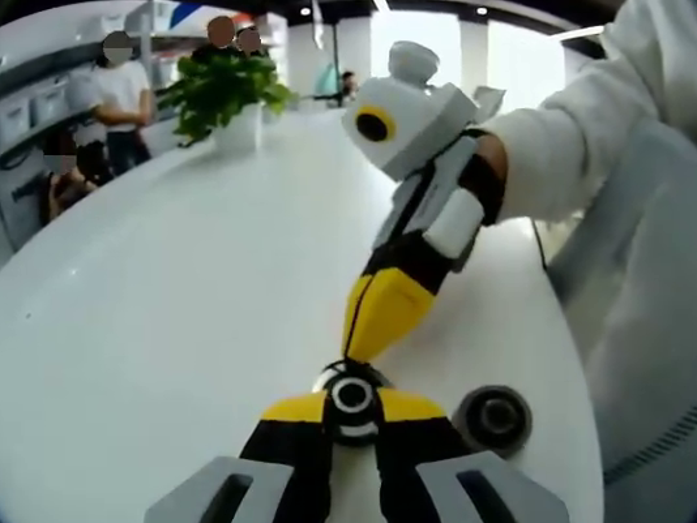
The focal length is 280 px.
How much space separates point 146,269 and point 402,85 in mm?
296

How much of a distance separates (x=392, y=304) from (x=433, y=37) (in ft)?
17.260

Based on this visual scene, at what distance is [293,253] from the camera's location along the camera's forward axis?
0.254m

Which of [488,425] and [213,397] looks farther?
[213,397]

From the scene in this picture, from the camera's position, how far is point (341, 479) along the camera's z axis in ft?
0.328

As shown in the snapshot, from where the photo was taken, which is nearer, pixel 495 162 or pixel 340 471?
pixel 340 471

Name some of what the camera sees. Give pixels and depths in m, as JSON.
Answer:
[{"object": "metal wheel", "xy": [354, 398], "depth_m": 0.122}]

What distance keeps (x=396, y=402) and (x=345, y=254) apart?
167 mm

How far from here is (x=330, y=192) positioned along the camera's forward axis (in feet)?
1.223

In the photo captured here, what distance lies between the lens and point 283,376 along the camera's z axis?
0.150 meters

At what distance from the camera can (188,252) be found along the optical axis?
26.6 cm

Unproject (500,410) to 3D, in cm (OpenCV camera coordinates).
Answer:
(7.3, 7.1, 10.4)

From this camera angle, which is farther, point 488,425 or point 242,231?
point 242,231

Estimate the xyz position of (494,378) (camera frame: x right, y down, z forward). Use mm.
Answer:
(87, 70, 139)

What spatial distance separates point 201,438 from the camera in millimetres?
113

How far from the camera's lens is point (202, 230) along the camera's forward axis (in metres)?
0.307

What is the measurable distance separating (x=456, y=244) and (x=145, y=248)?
0.347m

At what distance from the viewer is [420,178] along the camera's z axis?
0.558ft
